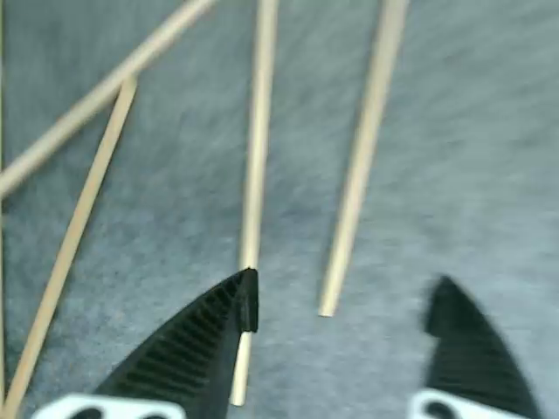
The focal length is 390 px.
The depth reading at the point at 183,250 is 195 millimetres.
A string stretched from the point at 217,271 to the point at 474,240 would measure 126 millimetres.
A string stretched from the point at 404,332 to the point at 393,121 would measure 105 millimetres.
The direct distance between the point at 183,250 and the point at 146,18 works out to 132 millimetres.
